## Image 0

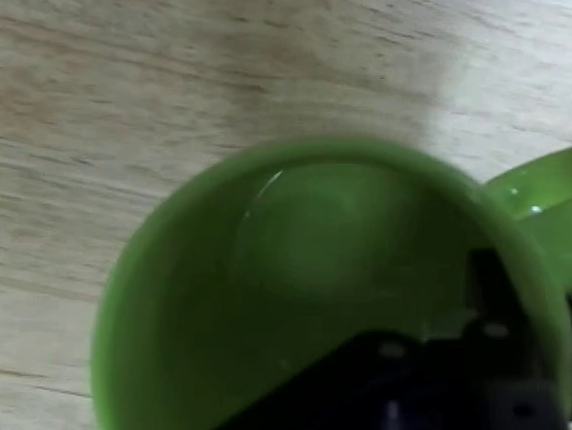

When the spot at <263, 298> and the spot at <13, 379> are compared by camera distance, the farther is the spot at <13, 379>.
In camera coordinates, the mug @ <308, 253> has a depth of 21cm.
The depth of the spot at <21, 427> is 33cm.
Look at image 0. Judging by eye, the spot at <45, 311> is 32cm from the camera.
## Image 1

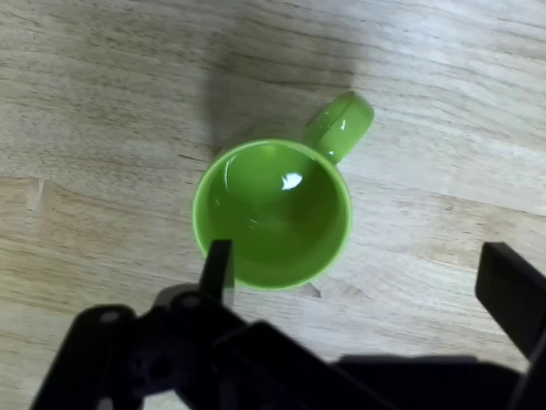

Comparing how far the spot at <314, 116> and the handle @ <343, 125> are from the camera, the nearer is the handle @ <343, 125>.
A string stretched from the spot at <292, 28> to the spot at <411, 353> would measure 27cm.
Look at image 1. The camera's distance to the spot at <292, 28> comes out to 30cm.
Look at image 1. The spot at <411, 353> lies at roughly 38cm from the camera.
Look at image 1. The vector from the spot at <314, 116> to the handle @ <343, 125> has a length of 8cm.
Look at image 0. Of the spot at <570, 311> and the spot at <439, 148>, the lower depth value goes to the spot at <570, 311>.
